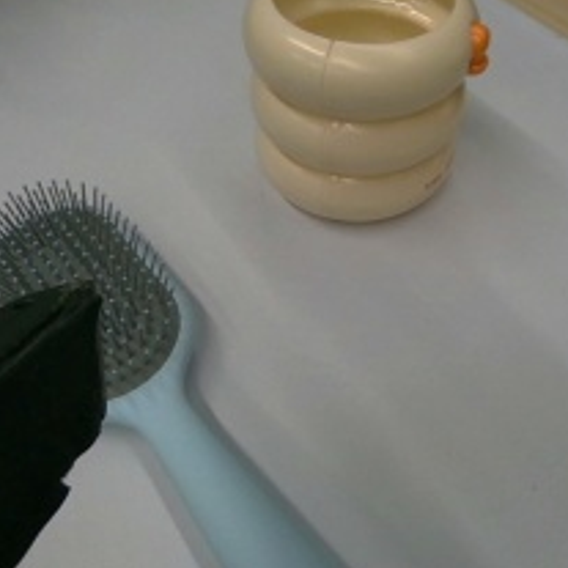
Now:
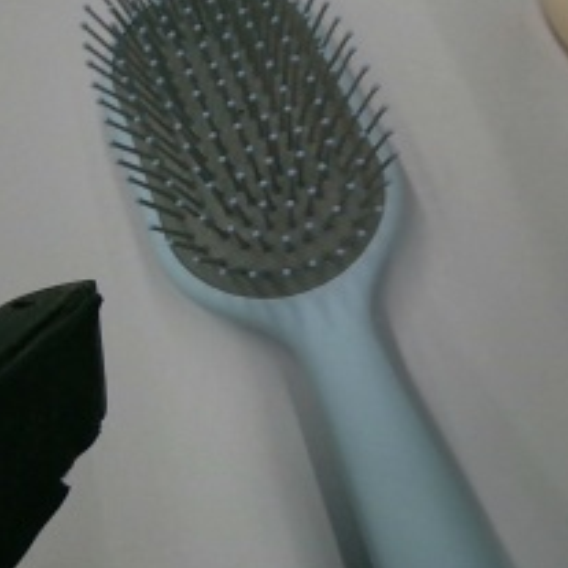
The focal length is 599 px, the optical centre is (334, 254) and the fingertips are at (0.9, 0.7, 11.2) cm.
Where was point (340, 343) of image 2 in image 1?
[167, 417]
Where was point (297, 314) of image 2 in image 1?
[133, 404]
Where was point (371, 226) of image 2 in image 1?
[173, 336]
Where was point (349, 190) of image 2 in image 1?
[154, 317]
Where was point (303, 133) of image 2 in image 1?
[112, 288]
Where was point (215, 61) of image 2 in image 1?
[50, 260]
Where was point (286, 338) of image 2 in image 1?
[128, 422]
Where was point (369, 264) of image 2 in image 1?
[177, 360]
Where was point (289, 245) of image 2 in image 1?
[119, 361]
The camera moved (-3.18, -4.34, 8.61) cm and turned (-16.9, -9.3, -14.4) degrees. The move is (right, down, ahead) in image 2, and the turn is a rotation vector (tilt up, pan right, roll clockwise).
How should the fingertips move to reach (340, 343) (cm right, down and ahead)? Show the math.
Match in image 1: (167, 417)
Lens distortion: small
Without the rotation = (167, 417) rotated by (16.9, 9.3, 14.4) degrees = (259, 204)
Disparity in y = 204 − 343 = -139 px
Pixels from centre = 204 − 254 = -50 px
Depth = (focal length × move down − pixels from centre × move ahead) ÷ disparity = (599 × (-4.34) − (-50) × 8.61) ÷ (-139) = (-2599.66 − (-430.5)) ÷ (-139) = -2169.16 ÷ (-139) = 15.6 cm
Right of the camera = (x − centre x) × depth ÷ focal length = (340 − 334) × 15.6 ÷ 599 = 0.2 cm
Down from the camera = (y − centre y) × depth ÷ focal length = (343 − 254) × 15.6 ÷ 599 = 2.3 cm
From the fingertips = (right, down, depth) − fingertips = (0.2, 2.3, 15.6) − (0.9, 0.7, 11.2) = (-0.7, 1.6, 4.4) cm
If I closed now, would that point be between the fingertips? no
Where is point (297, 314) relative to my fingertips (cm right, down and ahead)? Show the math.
Match in image 1: (133, 404)
Lens distortion: small
Without the rotation = (133, 404) rotated by (16.9, 9.3, 14.4) degrees = (231, 184)
Disparity in y = 184 − 314 = -130 px
Pixels from centre = 184 − 254 = -70 px
Depth = (focal length × move down − pixels from centre × move ahead) ÷ disparity = (599 × (-4.34) − (-70) × 8.61) ÷ (-130) = (-2599.66 − (-602.7)) ÷ (-130) = -1996.96 ÷ (-130) = 15.4 cm
Right of the camera = (x − centre x) × depth ÷ focal length = (297 − 334) × 15.4 ÷ 599 = -1.0 cm
Down from the camera = (y − centre y) × depth ÷ focal length = (314 − 254) × 15.4 ÷ 599 = 1.5 cm
From the fingertips = (right, down, depth) − fingertips = (-1.0, 1.5, 15.4) − (0.9, 0.7, 11.2) = (-1.9, 0.8, 4.2) cm
If I closed now, would that point be between the fingertips? no
